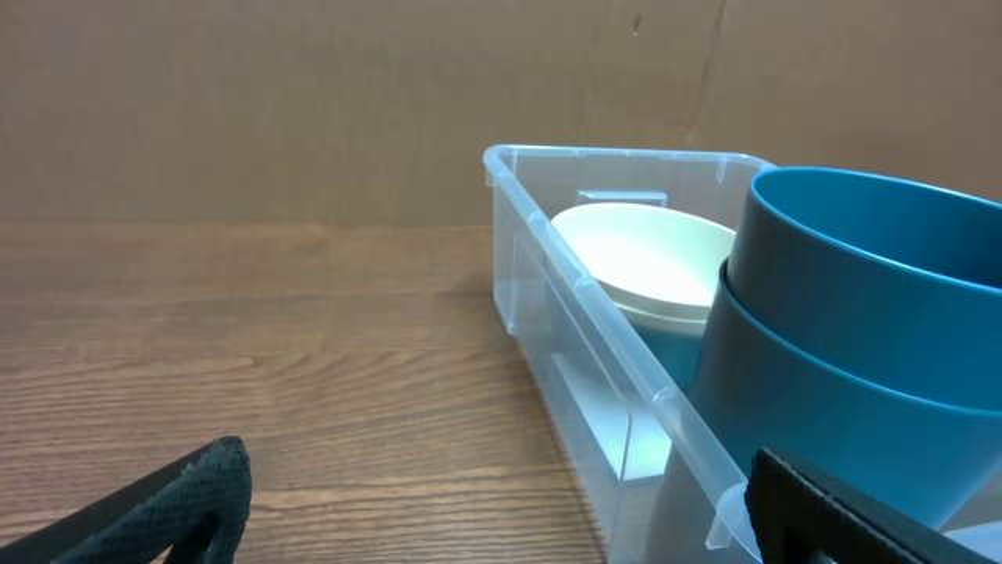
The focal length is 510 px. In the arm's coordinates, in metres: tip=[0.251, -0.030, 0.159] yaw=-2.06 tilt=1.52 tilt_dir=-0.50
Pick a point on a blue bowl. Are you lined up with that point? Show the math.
Blue bowl: pixel (865, 271)
Going straight down, the gripper lands: below the picture
Offset right in the picture ≈ 0.086 m
Offset up in the picture ≈ 0.041 m
Picture right, in the arm's axes = (cos(yaw), sin(yaw)) = (cos(-2.06), sin(-2.06)) = (-0.470, -0.883)
Picture up, in the arm's axes = (-sin(yaw), cos(yaw)) = (0.883, -0.470)
Move = offset right * picture right + offset up * picture up = 0.086 * (-0.470, -0.883) + 0.041 * (0.883, -0.470) = (-0.004, -0.095) m
New position = tip + move = (0.251, -0.030) + (-0.004, -0.095) = (0.247, -0.125) m
Distance to move = sqrt((-0.004)^2 + (-0.095)^2) = 0.095 m
Lined up (within 0.02 m)? 0.095 >= 0.02, so no
